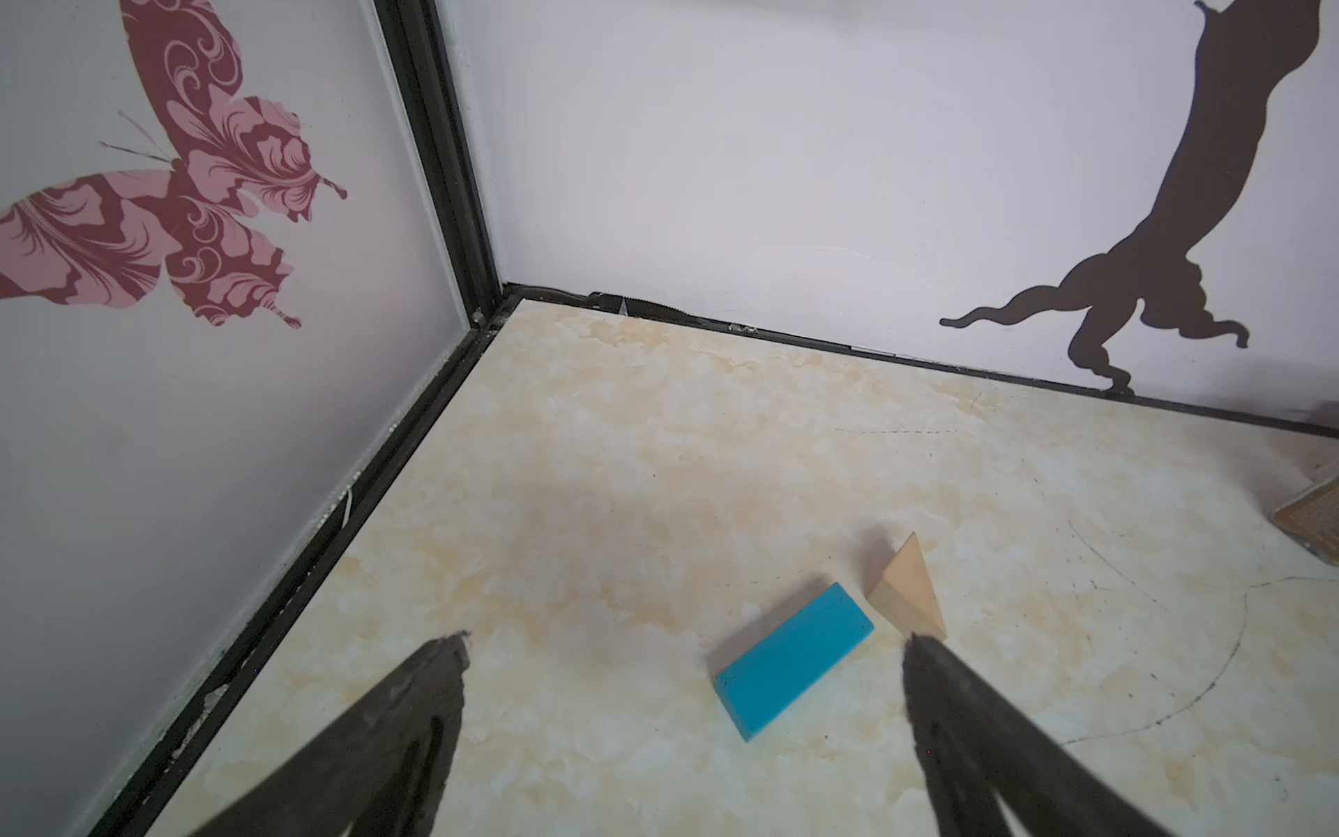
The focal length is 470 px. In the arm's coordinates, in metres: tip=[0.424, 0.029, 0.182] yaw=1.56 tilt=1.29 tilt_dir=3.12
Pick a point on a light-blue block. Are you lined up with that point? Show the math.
Light-blue block: at (764, 681)
Spot straight below the gripper: (652, 811)
Offset right in the image ≈ 0.056 m
Offset up in the image ≈ 0.047 m
Image right, in the arm's axes = (cos(yaw), sin(yaw)) = (cos(1.56), sin(1.56)) = (0.011, 1.000)
Image up, in the arm's axes = (-sin(yaw), cos(yaw)) = (-1.000, 0.011)
Move = offset right * image right + offset up * image up = 0.056 * (0.011, 1.000) + 0.047 * (-1.000, 0.011) = (-0.046, 0.057) m
Goal = tip + move = (0.424, 0.029) + (-0.046, 0.057) = (0.378, 0.086) m
Length of the move = sqrt((-0.046)^2 + 0.057^2) = 0.073 m
Lined up (within 0.02 m)? 0.073 >= 0.02, so no
